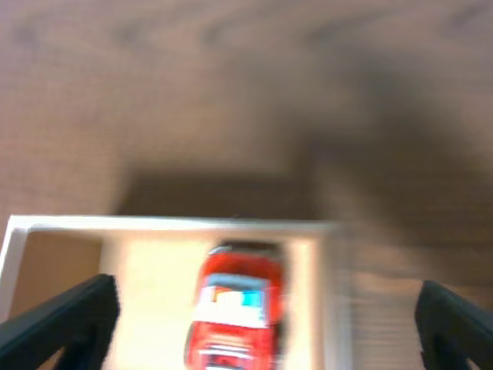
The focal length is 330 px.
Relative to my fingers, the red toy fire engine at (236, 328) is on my left.
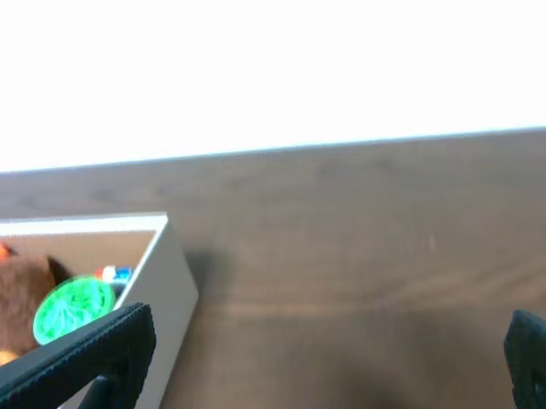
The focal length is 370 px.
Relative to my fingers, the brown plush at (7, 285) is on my left.
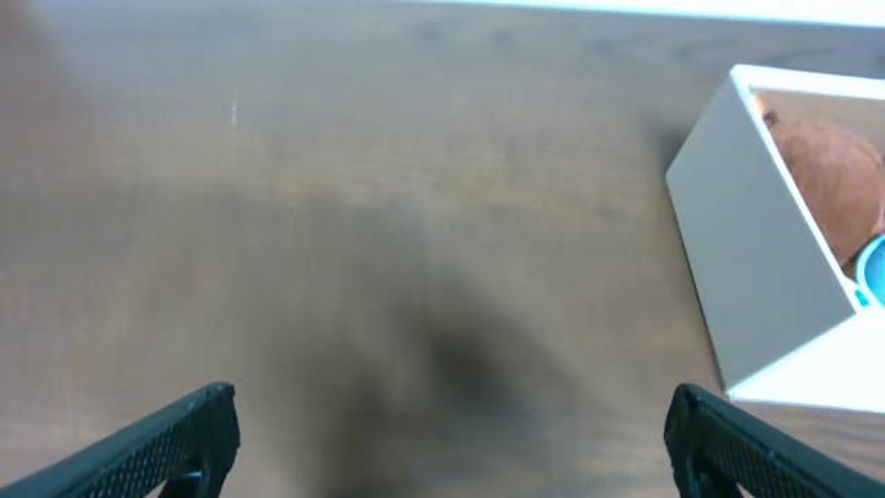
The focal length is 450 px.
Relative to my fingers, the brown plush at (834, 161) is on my right.
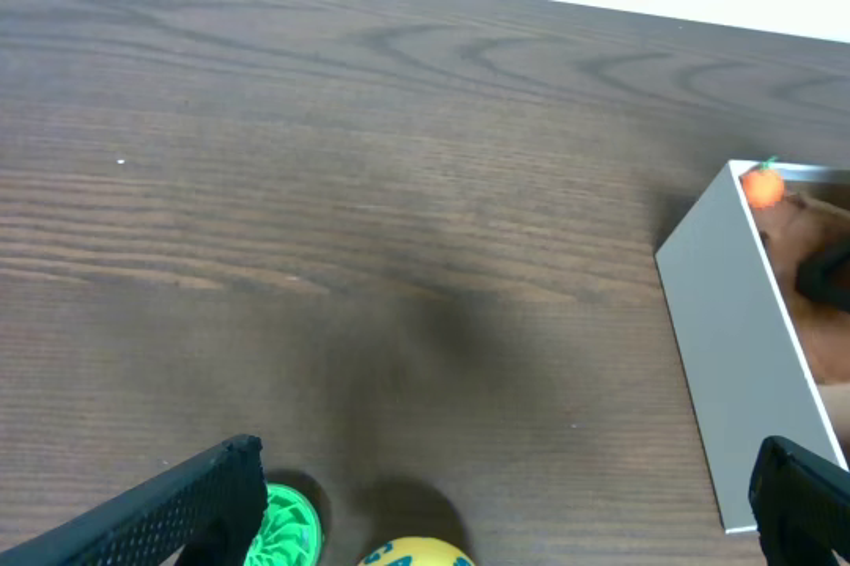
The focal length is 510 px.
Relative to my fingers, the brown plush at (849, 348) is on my right.
